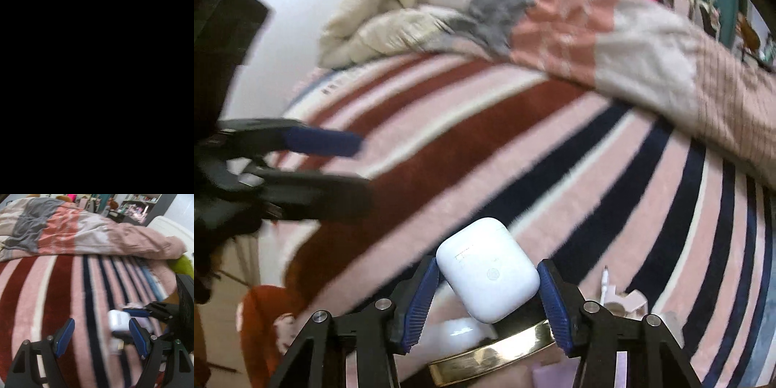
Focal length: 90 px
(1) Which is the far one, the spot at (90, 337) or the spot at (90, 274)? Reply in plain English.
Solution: It's the spot at (90, 274).
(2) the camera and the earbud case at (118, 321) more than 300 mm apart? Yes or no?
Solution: No
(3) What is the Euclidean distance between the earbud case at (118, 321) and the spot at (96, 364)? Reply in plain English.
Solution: About 112 mm.
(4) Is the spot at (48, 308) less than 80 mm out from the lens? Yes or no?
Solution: No
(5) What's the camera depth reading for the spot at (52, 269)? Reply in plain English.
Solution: 273 mm, roughly.
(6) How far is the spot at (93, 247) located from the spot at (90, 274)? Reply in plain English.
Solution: I'd say 137 mm.
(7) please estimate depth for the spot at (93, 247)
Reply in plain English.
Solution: 365 mm from the camera.
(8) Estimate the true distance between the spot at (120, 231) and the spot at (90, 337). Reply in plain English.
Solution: Close to 465 mm.
